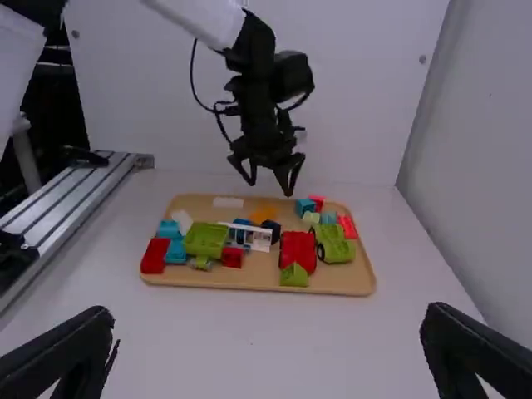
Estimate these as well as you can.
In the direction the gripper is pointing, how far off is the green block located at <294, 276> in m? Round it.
0.33 m
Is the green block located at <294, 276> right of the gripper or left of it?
right
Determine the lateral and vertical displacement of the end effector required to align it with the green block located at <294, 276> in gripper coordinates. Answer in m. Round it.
right: 0.04 m and down: 0.25 m
